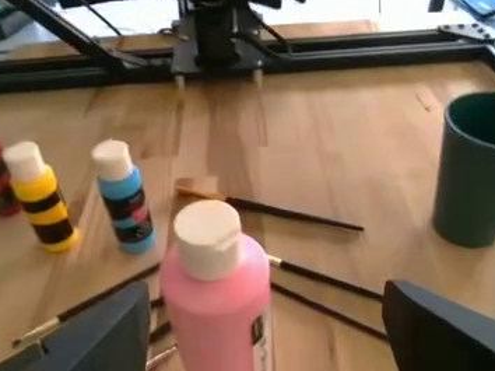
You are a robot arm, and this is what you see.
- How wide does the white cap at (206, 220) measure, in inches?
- 1 in
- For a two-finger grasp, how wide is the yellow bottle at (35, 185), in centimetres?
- 3 cm
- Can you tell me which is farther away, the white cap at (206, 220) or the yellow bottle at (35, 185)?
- the yellow bottle
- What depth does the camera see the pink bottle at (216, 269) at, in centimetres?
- 18 cm
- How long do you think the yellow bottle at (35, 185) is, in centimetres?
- 10 cm
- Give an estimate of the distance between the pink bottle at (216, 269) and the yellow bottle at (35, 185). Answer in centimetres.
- 23 cm
